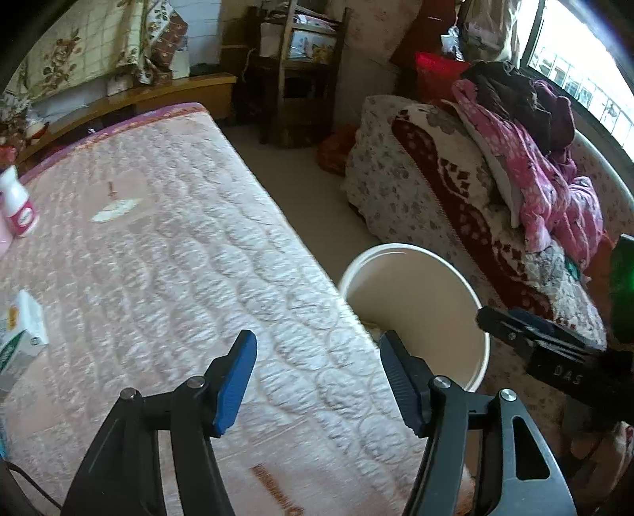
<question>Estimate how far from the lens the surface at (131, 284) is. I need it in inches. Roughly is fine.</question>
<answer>6 inches.</answer>
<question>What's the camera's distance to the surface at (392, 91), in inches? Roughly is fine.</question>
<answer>45 inches.</answer>
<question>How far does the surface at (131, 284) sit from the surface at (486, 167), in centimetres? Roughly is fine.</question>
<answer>74 centimetres.</answer>
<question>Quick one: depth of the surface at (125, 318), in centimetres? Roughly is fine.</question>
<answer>15 centimetres.</answer>
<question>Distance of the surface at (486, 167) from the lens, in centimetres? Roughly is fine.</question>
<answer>48 centimetres.</answer>
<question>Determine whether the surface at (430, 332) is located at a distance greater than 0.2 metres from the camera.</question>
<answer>Yes.</answer>
